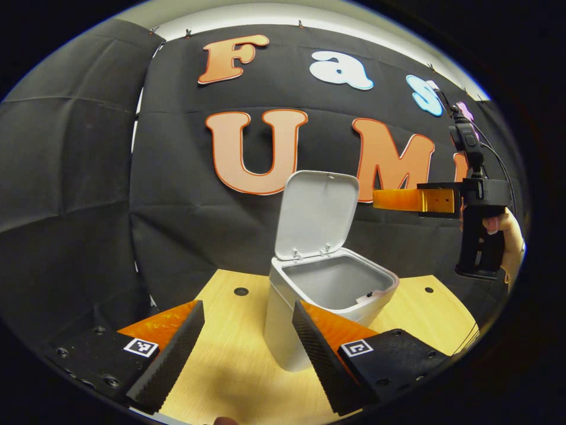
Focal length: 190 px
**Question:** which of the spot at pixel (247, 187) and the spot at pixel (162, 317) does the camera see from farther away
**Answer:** spot at pixel (247, 187)

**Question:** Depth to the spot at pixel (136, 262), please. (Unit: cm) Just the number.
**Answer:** 64.8

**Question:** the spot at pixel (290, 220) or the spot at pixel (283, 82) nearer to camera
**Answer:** spot at pixel (290, 220)

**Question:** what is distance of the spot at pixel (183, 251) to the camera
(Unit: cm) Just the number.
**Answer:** 73.2

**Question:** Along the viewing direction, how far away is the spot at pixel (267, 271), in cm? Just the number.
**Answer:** 82.3

